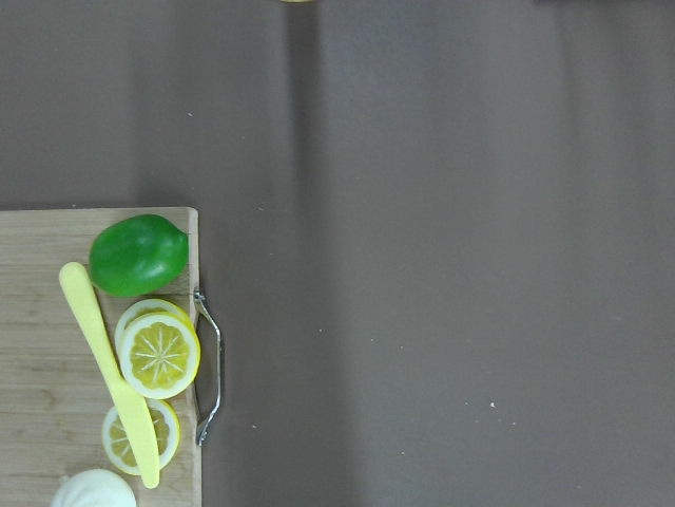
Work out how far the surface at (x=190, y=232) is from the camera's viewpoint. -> ~364 mm
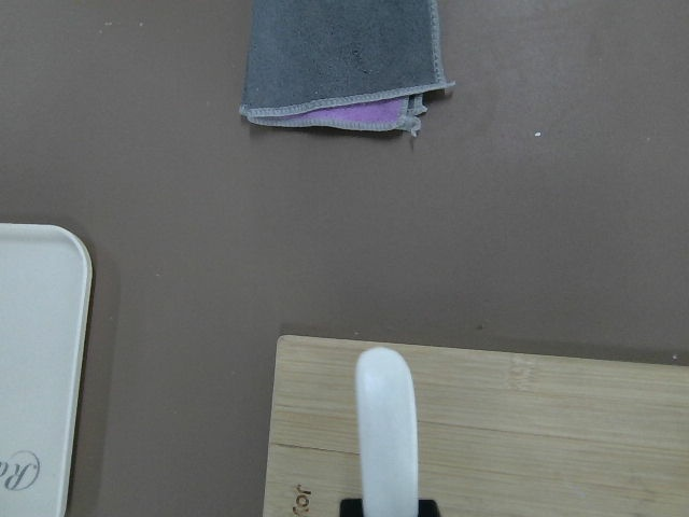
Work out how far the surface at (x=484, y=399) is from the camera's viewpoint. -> ~279 mm
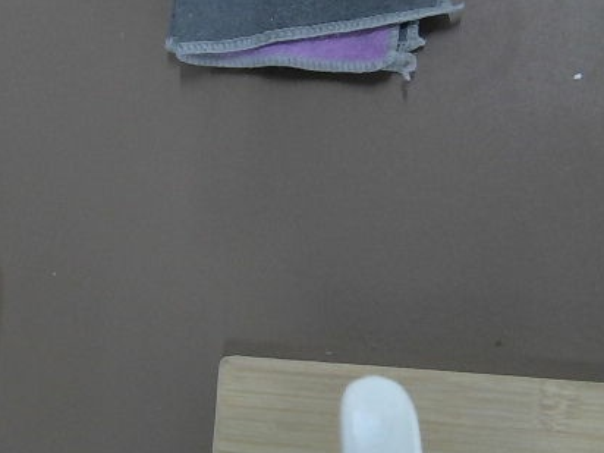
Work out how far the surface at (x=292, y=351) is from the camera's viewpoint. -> ~310 mm
